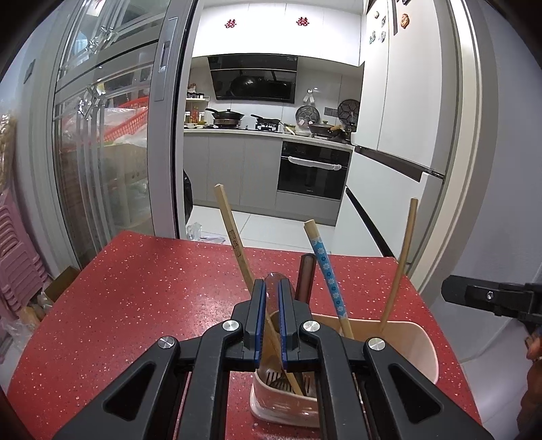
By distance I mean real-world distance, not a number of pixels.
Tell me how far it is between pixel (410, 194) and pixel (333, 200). ~138.9 cm
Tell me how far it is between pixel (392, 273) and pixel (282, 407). ~43.7 cm
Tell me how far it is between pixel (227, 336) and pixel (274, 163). ~183.6 cm
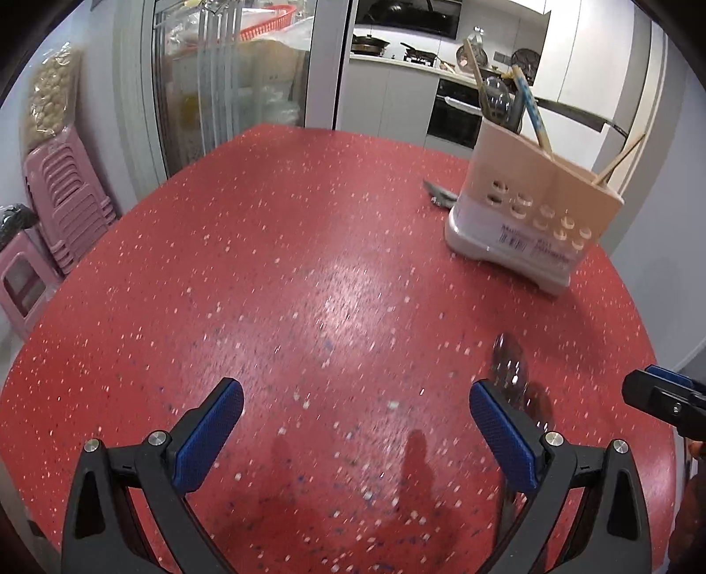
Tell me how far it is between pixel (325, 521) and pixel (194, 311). ~16.7 cm
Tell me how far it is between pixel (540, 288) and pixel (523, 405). ~14.6 cm
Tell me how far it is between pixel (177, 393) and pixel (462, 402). ~18.5 cm
